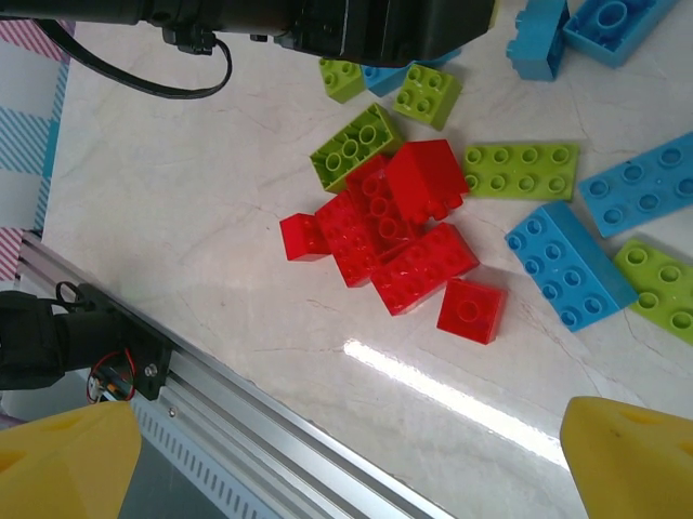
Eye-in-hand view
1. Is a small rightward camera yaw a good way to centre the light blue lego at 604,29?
yes
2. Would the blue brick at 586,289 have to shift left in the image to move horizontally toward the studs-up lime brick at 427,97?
yes
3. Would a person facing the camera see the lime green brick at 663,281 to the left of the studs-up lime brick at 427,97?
yes
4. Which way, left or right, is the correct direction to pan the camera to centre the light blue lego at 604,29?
right
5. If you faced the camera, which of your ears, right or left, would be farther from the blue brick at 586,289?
right
